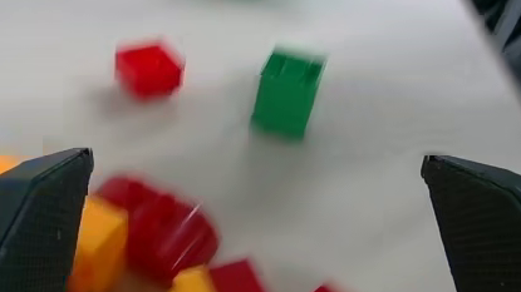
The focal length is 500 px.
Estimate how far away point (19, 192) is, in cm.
7.3
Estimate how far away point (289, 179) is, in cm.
24.9
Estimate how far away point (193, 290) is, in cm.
15.4
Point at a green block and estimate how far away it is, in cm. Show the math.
Position in the image: (291, 75)
Opposite edges: (275, 133), (296, 54)
Size in pixels = √((296 − 275)² + (133 − 54)²) = 82 px
Physical size ≈ 4.8 cm
Distance = focal length × physical size / size in pixels = 500 × 4.8 / 82 = 29.3 cm
